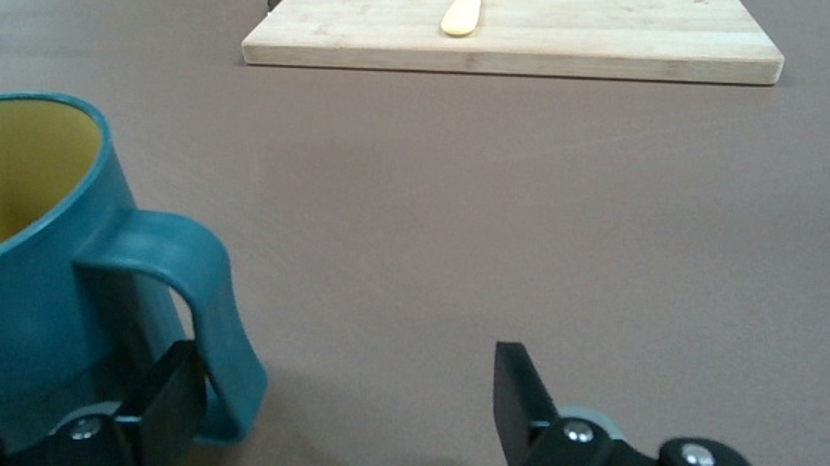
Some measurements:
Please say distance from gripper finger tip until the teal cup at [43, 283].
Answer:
Distance is 8.5 cm.
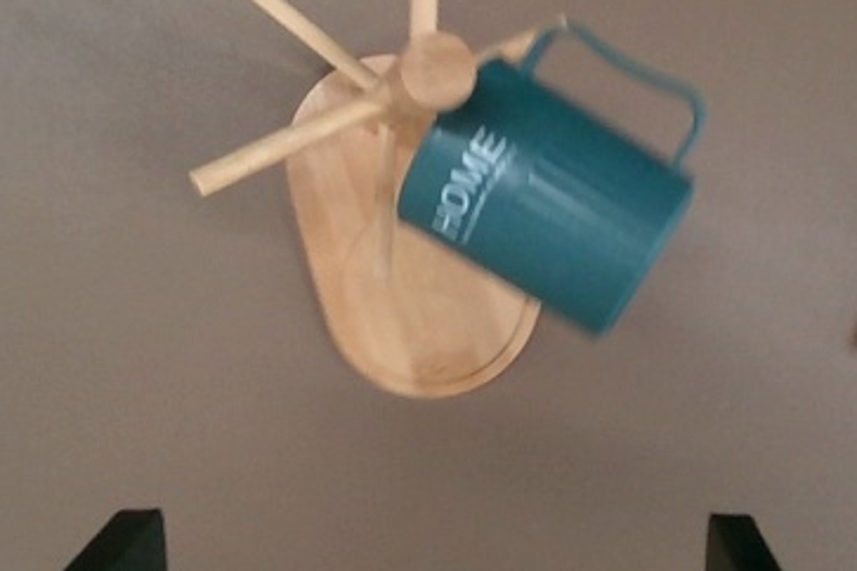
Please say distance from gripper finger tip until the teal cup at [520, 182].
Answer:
Distance is 19.5 cm.
